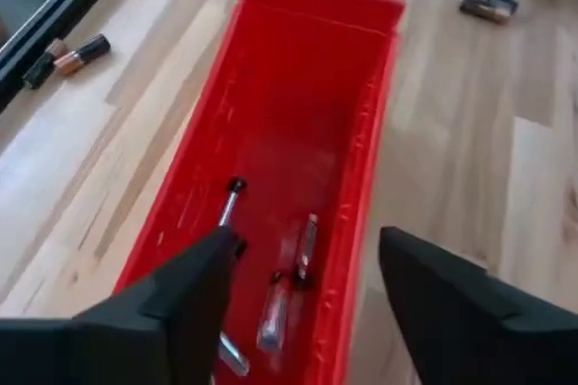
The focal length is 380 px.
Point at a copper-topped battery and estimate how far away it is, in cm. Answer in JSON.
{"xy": [81, 57], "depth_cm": 31.9}
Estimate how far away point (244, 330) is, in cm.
23.8
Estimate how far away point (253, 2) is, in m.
0.251
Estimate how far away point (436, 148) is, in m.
0.312
